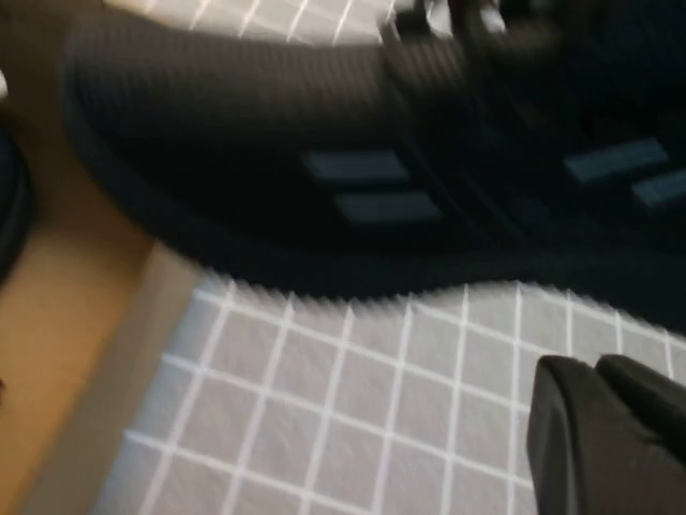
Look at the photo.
the spot at (265,321) depth (from camera) ... 42.3 cm
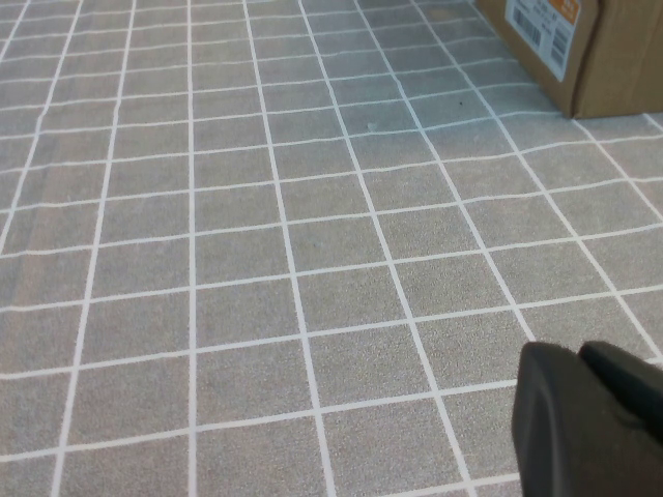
the label at pixel (540,33) depth (from camera) ... 42.9 cm
